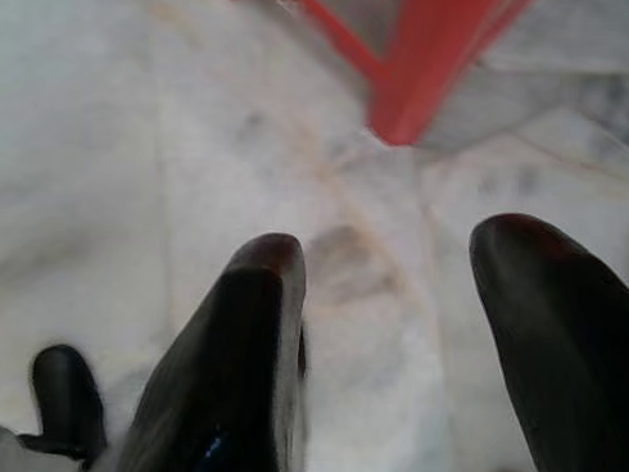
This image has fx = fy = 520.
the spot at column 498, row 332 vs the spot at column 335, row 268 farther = spot at column 335, row 268
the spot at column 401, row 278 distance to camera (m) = 0.65
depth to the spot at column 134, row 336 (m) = 0.63
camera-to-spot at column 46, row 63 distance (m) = 0.64
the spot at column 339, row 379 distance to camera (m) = 0.64
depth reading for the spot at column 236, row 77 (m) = 0.64
